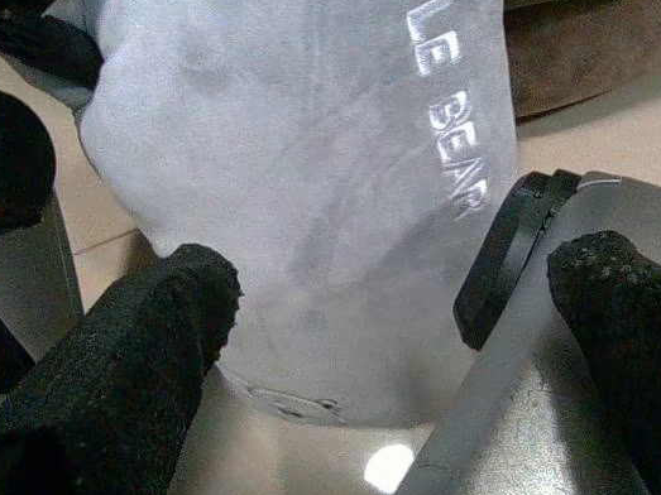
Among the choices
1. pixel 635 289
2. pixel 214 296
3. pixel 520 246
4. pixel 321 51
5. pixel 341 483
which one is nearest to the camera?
pixel 635 289

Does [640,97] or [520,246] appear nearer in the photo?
[520,246]

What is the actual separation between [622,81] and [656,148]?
74 mm

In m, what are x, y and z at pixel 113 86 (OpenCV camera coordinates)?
(-0.096, -0.071, 0.223)

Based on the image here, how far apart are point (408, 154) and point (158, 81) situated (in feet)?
0.375

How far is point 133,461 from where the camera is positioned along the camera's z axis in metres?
0.067

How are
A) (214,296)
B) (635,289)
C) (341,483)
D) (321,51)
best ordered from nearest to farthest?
(635,289) < (214,296) < (321,51) < (341,483)

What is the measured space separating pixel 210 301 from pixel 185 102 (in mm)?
147

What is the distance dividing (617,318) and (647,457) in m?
0.020

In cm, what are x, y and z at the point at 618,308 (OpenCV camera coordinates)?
(4.6, 1.0, 8.0)

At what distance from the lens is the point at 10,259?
320 mm

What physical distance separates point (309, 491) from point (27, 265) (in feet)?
0.865

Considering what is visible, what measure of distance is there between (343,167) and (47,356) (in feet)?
0.577

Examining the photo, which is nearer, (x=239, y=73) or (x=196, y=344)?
(x=196, y=344)

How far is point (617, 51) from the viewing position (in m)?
0.420

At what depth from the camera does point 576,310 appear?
92mm

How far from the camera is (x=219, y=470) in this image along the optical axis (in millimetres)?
428

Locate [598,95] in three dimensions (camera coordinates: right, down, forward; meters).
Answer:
(0.266, -0.151, 0.486)

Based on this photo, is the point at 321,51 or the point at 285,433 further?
the point at 285,433

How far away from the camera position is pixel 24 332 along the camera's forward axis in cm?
33.1

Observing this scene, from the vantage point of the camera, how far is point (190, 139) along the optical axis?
22.6 centimetres

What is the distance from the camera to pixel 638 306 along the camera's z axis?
0.075 metres

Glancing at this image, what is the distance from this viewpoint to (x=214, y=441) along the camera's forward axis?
438 millimetres
